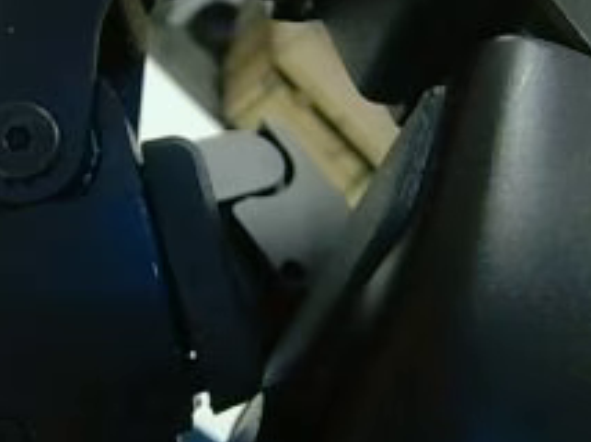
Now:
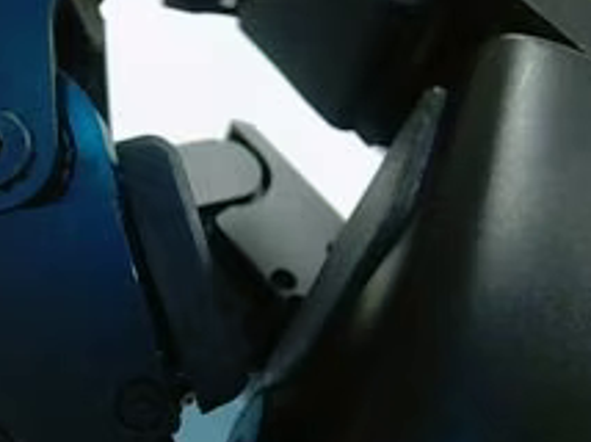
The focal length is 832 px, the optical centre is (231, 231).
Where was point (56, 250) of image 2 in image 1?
moved
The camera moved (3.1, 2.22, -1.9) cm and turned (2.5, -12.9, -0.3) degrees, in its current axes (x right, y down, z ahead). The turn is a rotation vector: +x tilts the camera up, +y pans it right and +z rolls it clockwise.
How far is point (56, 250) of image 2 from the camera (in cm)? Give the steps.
Same point in image 1: it moved, so can't triangulate
Estimated depth: about 7.1 cm
